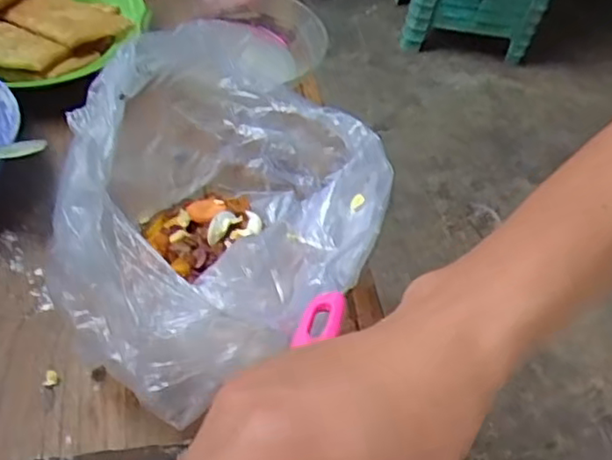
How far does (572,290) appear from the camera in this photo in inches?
9.38

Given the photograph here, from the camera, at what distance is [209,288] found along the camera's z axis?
0.302 m

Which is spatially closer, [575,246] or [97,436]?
[575,246]

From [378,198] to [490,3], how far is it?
8.564ft

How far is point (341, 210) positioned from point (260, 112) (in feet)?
0.425

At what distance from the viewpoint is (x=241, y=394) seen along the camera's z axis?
0.210 metres

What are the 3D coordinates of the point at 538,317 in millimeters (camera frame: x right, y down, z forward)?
(81, 30, 230)

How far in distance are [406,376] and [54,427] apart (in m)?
0.246

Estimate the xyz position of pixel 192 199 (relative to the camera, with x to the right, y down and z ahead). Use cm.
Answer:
(-8.7, -2.4, 49.6)

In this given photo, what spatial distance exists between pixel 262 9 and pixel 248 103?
230 mm

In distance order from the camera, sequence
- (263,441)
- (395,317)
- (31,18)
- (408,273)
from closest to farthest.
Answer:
(263,441) < (395,317) < (31,18) < (408,273)

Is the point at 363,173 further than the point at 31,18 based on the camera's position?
No

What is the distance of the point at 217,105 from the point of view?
1.660 ft

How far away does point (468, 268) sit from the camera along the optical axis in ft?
0.833

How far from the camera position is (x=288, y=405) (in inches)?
7.78

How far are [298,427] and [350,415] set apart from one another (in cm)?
1.7

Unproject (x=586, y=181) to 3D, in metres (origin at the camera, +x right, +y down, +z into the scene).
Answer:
(0.115, -0.020, 0.274)

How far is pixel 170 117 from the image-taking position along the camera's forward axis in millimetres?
498

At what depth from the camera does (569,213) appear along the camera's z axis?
10.28 inches

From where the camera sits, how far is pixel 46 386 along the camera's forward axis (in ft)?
1.262

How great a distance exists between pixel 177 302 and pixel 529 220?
0.511 ft

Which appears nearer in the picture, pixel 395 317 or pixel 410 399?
pixel 410 399

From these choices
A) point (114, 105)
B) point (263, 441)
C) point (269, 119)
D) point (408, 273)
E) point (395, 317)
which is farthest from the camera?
point (408, 273)
